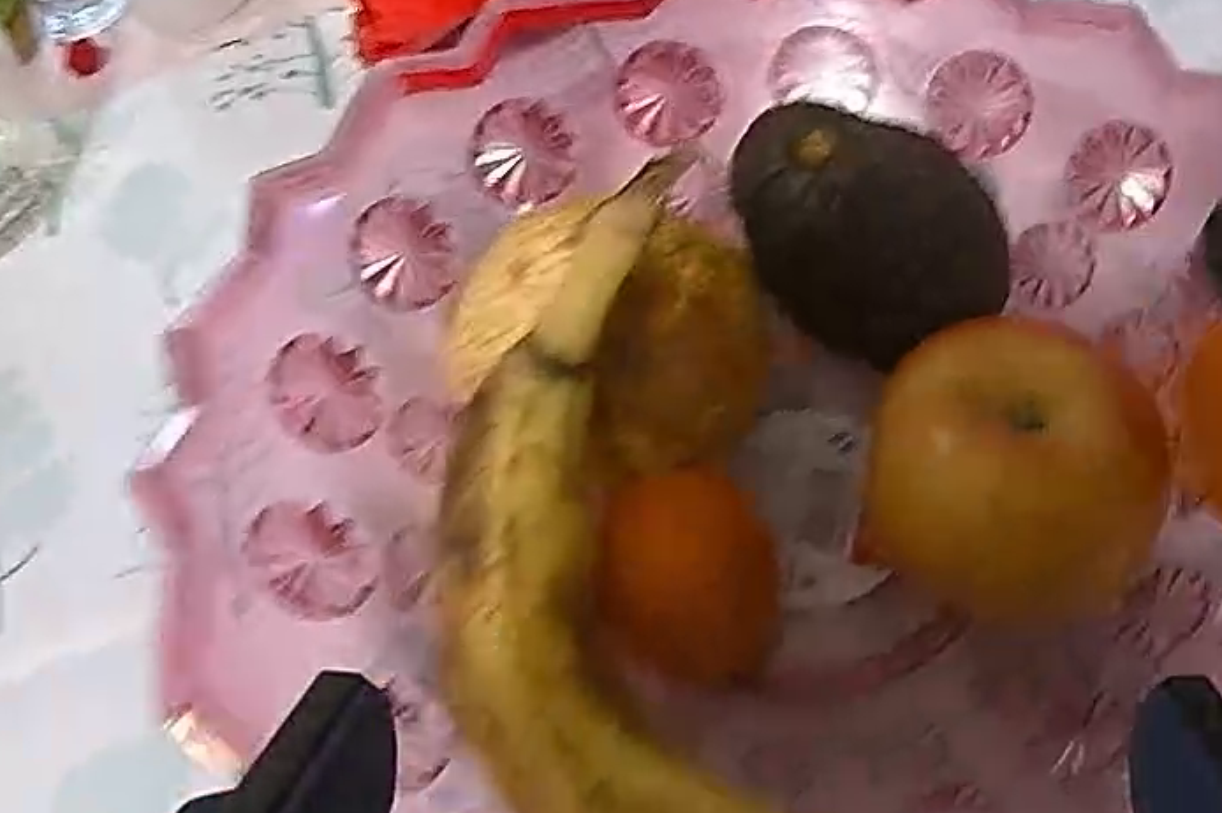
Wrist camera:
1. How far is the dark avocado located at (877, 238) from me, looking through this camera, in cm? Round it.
Roughly 22 centimeters.
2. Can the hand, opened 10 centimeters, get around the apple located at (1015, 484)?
yes
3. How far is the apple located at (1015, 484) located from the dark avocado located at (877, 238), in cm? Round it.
About 6 centimeters.
